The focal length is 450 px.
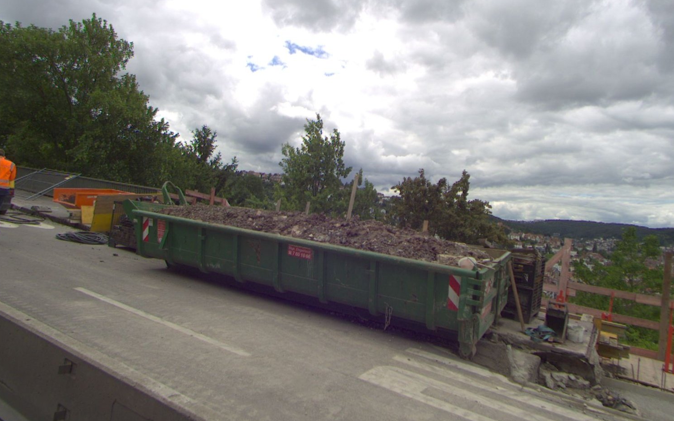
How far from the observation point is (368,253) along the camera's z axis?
217 inches

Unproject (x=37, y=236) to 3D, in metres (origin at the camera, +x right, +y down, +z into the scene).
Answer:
(-6.62, 0.56, 9.83)

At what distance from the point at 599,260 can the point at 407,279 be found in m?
19.3

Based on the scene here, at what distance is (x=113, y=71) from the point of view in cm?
2322

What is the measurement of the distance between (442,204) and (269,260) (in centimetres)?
1165

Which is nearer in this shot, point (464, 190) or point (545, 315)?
point (545, 315)

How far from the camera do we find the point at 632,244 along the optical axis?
19.9 meters

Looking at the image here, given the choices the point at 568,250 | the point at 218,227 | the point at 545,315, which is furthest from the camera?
the point at 568,250

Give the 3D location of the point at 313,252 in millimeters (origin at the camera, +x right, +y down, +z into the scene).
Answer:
(-310, 548, 5990)

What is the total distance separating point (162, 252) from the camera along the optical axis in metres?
7.51

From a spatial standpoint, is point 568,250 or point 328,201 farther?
point 328,201

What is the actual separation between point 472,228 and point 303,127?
9.07 meters

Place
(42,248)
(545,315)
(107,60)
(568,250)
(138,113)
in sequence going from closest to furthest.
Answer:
(545,315) → (42,248) → (568,250) → (138,113) → (107,60)

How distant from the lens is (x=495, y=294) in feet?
17.9

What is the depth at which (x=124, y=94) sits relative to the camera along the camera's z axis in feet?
72.4

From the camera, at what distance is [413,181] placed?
58.7 feet

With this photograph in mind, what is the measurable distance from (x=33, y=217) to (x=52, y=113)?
12319mm

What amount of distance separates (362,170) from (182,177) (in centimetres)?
1280

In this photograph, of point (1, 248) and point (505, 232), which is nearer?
point (1, 248)

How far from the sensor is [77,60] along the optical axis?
75.0 feet

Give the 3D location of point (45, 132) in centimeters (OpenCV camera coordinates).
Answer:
(-1498, -385, 2275)

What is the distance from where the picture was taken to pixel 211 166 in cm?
3003

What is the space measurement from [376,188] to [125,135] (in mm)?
12547
